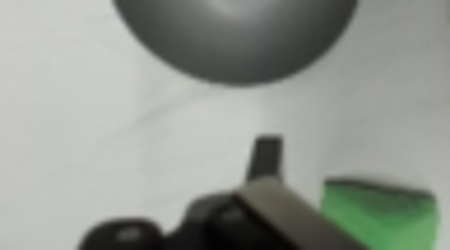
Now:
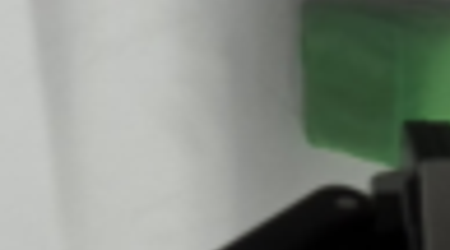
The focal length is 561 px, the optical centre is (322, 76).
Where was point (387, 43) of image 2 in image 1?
[363, 225]
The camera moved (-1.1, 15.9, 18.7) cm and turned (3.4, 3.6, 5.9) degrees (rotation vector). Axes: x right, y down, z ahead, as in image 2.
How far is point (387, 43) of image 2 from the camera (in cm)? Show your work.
In image 1: (363, 225)
Lens distortion: small
Without the rotation = (363, 225) rotated by (-3.4, -3.6, -5.9) degrees = (345, 257)
Parallax in y = 257 - 43 = 214 px
Pixels from centre = 257 - 76 = 181 px
Depth = (focal length × move down - pixels from centre × move ahead) / parallax = (561 × 15.9 - 181 × 18.7) / 214 = (8919.9 - 3384.7) / 214 = 5535.2 / 214 = 25.9 cm
